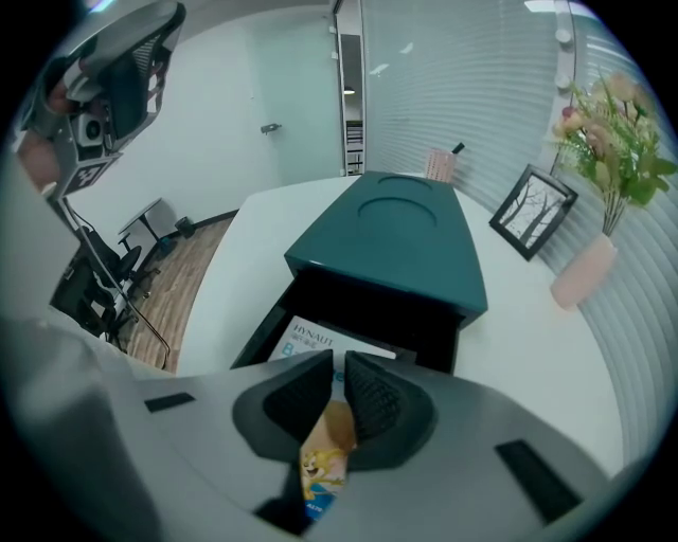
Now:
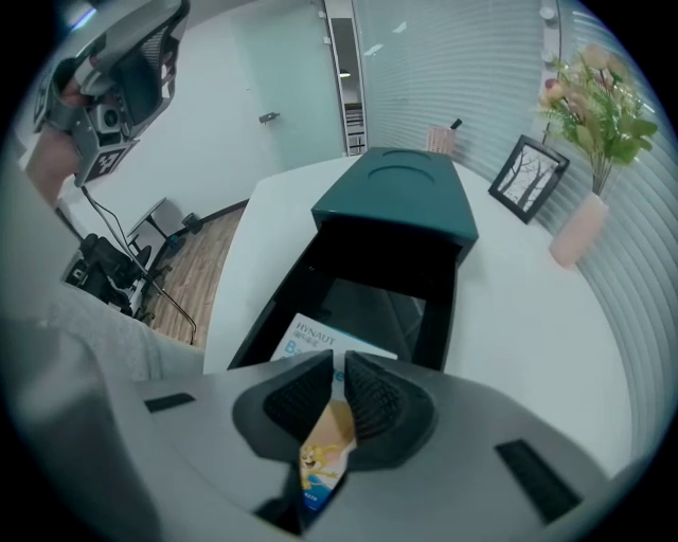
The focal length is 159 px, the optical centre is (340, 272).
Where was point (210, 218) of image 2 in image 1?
[203, 224]
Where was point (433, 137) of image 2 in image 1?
[433, 161]
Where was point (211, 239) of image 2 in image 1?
[202, 246]
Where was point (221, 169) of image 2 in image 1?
[219, 176]
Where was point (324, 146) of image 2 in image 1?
[323, 161]
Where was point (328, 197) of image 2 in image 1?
[307, 239]
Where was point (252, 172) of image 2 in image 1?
[250, 181]
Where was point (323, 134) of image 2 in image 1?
[323, 150]
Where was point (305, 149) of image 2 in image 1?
[304, 163]
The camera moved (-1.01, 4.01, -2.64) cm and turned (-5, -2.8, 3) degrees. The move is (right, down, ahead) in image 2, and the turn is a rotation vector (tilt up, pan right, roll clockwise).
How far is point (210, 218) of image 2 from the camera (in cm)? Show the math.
Same point in image 1: (203, 224)
Lens distortion: too large to triangulate
Depth by eye: about 205.3 cm
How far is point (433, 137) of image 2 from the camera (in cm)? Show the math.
Same point in image 1: (433, 161)
Lens distortion: too large to triangulate
Depth by eye: about 34.3 cm
